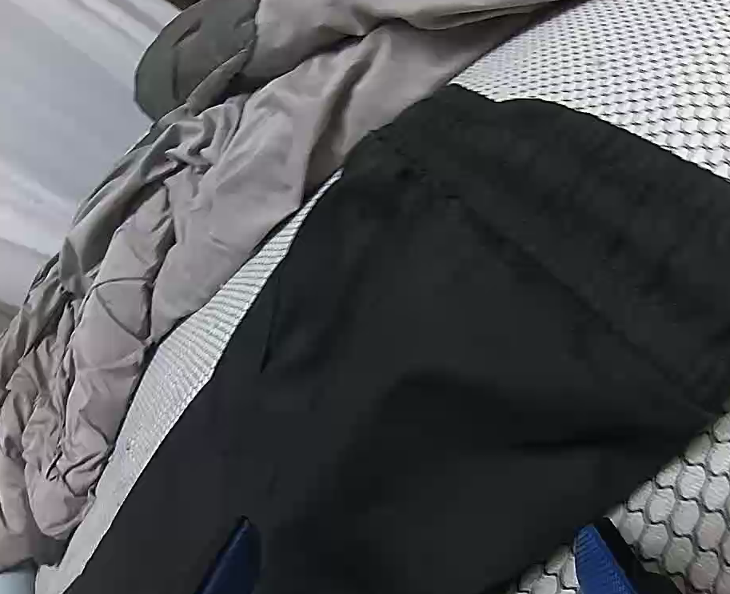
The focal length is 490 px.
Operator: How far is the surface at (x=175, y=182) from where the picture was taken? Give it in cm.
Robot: 63.3 centimetres
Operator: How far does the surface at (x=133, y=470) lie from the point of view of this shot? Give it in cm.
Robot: 49.6 centimetres
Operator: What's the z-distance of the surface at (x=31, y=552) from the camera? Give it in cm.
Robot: 75.4 centimetres
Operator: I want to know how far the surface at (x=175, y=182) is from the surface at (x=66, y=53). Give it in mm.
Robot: 1378 millimetres
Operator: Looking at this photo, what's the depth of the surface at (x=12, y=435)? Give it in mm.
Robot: 786 millimetres
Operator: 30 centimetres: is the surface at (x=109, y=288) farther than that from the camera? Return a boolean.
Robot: True
